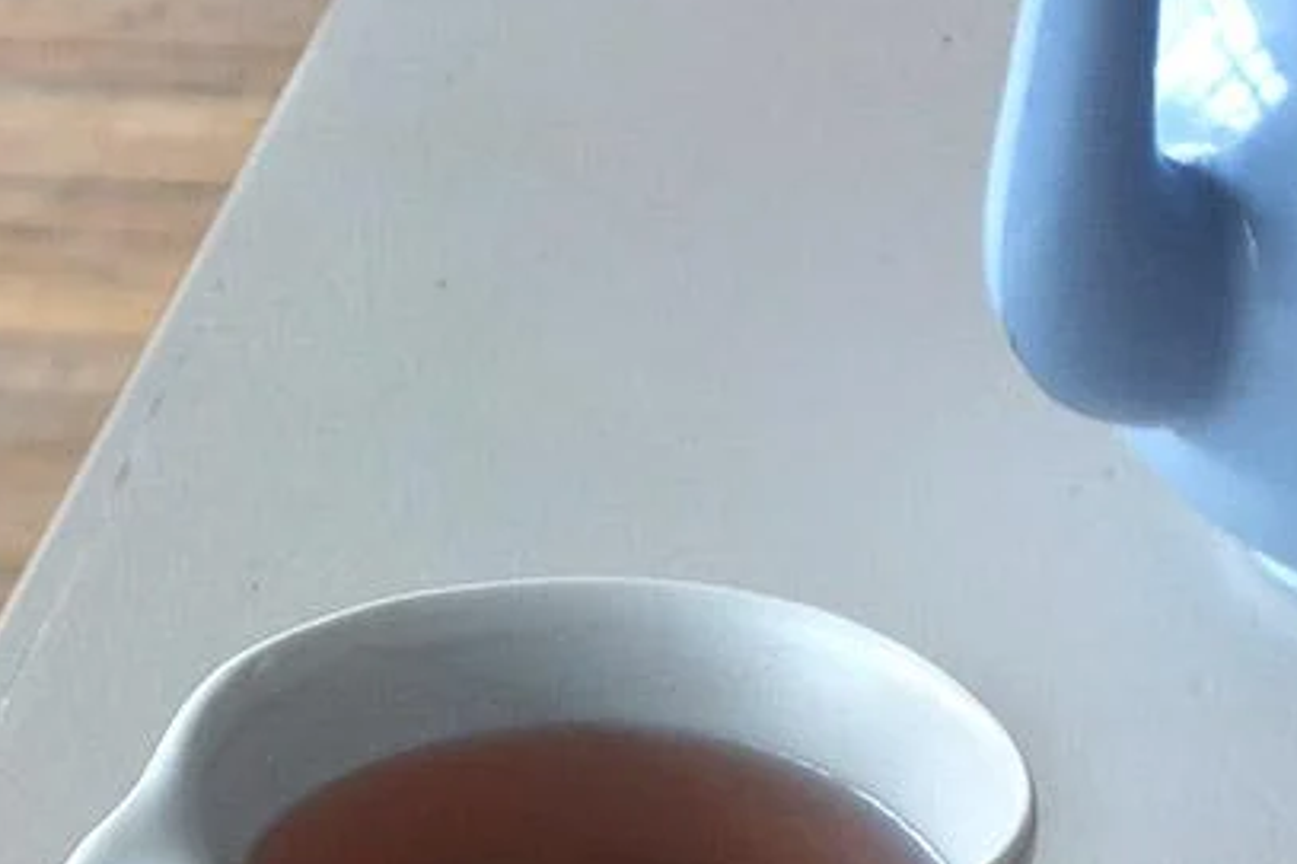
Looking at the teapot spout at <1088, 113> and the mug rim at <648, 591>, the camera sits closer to the mug rim.
